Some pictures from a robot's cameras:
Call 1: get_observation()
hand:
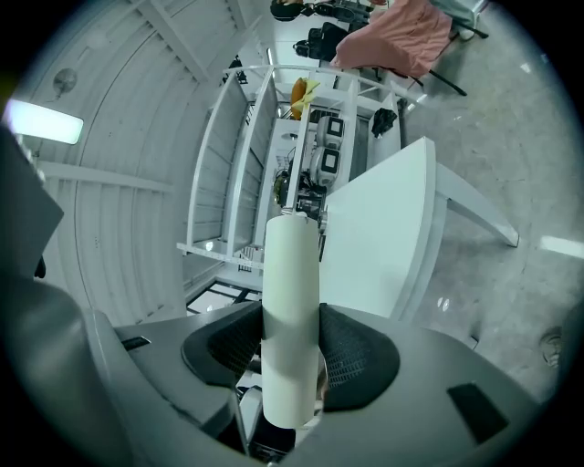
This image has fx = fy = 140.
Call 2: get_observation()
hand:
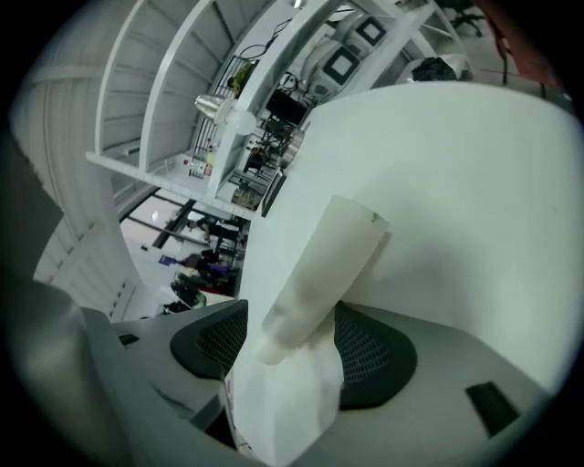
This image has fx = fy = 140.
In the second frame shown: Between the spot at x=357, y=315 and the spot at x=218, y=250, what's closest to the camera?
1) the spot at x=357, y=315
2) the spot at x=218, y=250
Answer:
1)
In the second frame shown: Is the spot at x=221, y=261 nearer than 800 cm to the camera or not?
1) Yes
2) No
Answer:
1)
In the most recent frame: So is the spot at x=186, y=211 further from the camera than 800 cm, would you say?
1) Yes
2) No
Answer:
2)
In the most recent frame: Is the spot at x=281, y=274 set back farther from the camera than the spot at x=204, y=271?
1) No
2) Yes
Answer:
1)
